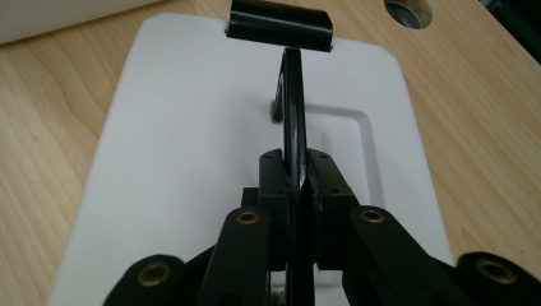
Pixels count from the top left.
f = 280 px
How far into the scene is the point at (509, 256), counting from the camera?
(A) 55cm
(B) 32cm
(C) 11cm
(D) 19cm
D
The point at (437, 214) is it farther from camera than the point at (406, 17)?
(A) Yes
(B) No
B
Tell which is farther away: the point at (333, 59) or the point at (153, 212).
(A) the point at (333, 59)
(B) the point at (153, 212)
A
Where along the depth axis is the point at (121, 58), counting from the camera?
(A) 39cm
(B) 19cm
B
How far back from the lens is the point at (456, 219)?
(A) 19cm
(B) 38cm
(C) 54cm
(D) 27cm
A
